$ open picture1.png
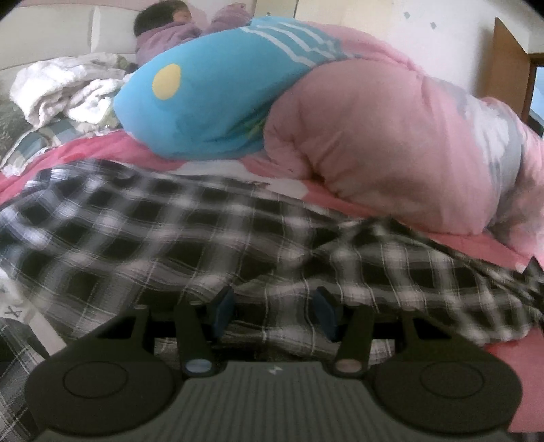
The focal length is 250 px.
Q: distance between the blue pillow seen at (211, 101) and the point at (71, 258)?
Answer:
They're about 253 mm apart.
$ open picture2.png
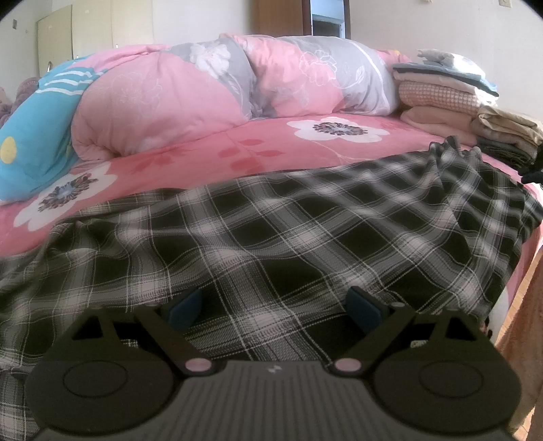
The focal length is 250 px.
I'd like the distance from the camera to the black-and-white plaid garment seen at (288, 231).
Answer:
About 202 mm from the camera.
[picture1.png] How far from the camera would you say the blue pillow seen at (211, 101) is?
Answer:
Approximately 303 mm.
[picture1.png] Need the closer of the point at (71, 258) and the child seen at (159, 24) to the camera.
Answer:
Going with the point at (71, 258).
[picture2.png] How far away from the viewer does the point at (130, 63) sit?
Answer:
The depth is 400 mm.
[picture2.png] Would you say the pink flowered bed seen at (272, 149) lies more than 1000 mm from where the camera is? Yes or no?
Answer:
no
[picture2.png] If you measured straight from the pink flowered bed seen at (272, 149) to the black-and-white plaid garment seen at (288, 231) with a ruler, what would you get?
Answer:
Looks like 288 mm.
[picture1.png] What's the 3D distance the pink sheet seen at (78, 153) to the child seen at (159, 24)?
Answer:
It's about 591 mm.
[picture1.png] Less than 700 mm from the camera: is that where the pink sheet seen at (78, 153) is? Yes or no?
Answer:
yes
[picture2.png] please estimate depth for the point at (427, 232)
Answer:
Roughly 191 mm.
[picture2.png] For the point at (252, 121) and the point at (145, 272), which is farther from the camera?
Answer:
Looks like the point at (252, 121).
